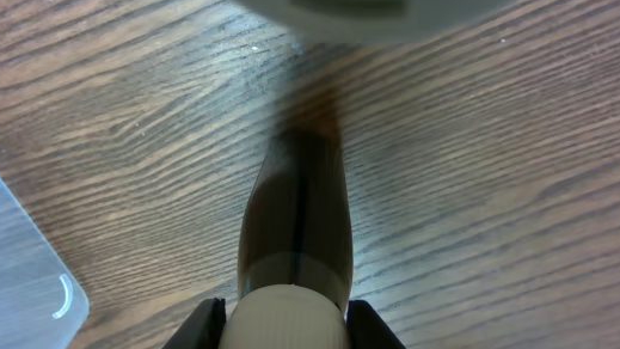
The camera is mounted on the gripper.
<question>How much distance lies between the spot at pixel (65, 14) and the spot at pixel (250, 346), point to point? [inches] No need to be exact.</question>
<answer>about 6 inches</answer>
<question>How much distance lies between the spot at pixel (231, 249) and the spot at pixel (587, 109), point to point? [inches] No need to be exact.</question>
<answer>about 7 inches</answer>
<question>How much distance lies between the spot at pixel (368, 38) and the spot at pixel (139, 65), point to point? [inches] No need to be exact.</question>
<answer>about 4 inches</answer>
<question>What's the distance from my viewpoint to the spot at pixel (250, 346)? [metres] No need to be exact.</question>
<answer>about 0.07 metres</answer>
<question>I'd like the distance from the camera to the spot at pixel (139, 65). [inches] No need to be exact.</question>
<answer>about 6 inches</answer>
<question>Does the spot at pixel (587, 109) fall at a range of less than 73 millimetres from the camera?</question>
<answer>no</answer>
